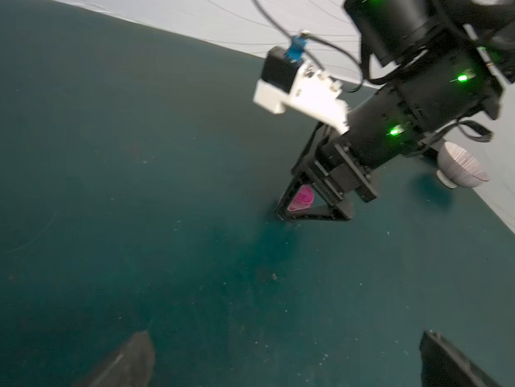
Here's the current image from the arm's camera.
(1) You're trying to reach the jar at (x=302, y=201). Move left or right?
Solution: right
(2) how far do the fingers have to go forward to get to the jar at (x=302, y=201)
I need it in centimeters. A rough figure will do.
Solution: 22
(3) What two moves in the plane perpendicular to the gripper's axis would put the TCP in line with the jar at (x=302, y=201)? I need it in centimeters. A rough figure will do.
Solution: right 2 / down 6
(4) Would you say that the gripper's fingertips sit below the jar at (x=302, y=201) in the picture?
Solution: yes
